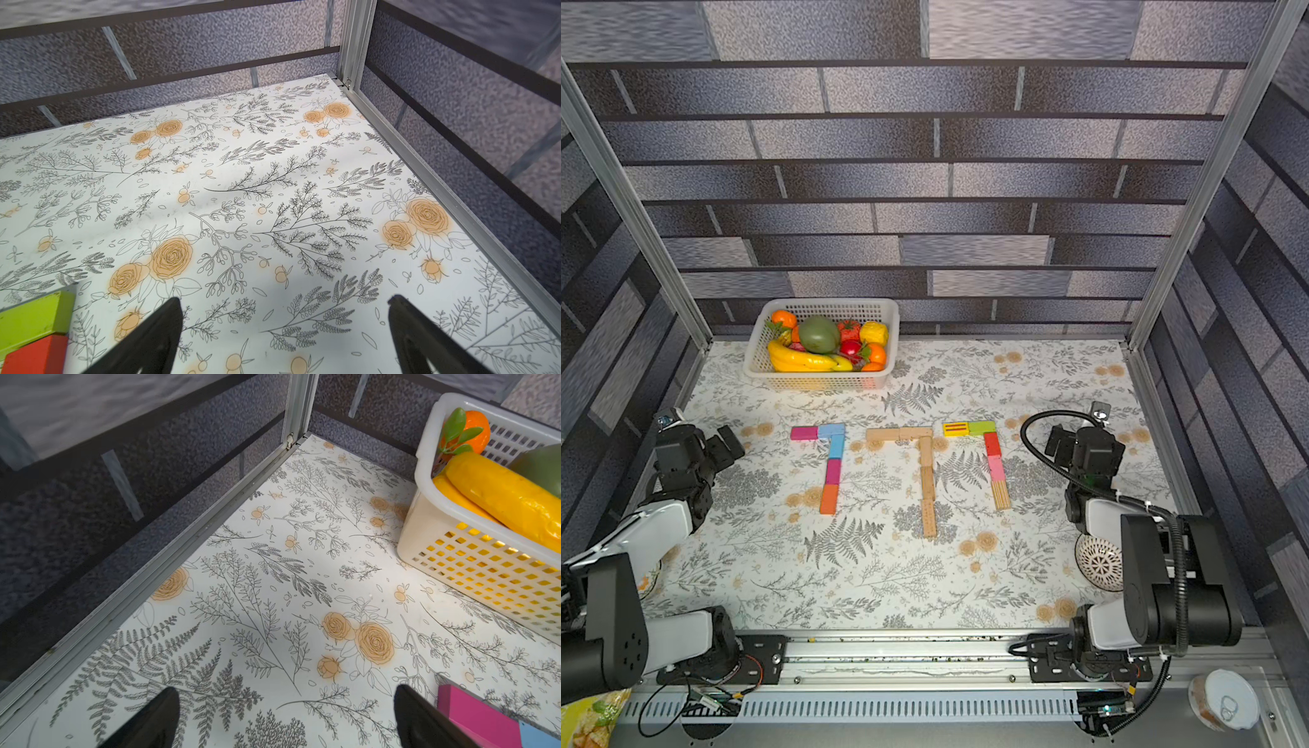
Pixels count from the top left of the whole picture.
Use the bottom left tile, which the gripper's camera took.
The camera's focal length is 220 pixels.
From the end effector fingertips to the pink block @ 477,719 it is 0.198 m.
